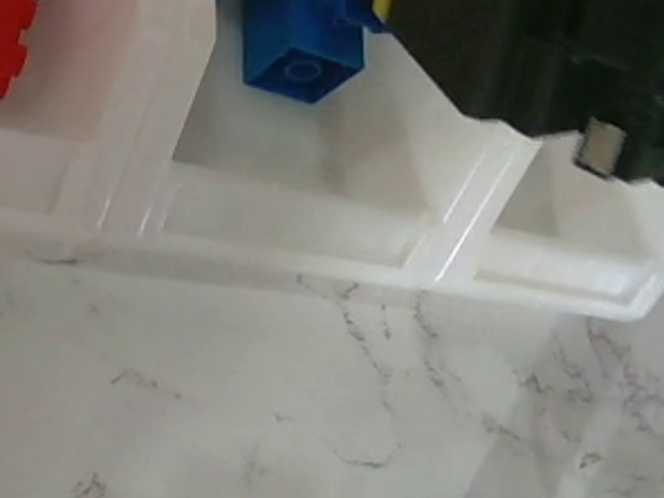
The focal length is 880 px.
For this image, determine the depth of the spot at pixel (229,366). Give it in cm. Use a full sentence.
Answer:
The estimated depth of the spot at pixel (229,366) from the camera is 29.0 cm.
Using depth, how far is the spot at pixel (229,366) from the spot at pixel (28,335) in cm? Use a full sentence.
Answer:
The estimated distance from the spot at pixel (28,335) to the spot at pixel (229,366) is 6.9 cm.
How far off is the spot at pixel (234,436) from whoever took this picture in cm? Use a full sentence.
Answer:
The spot at pixel (234,436) appears at a camera distance of 28.4 cm.
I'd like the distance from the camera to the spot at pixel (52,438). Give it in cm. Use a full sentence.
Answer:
The range from the camera to the spot at pixel (52,438) is 24.8 cm.
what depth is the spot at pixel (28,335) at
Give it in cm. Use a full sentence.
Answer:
The camera sees the spot at pixel (28,335) at a depth of 25.2 cm.
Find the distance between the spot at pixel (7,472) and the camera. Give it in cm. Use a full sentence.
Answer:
From the lens, the spot at pixel (7,472) is about 23.8 cm away.
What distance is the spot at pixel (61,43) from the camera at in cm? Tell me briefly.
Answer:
The depth of the spot at pixel (61,43) is 25.8 cm.
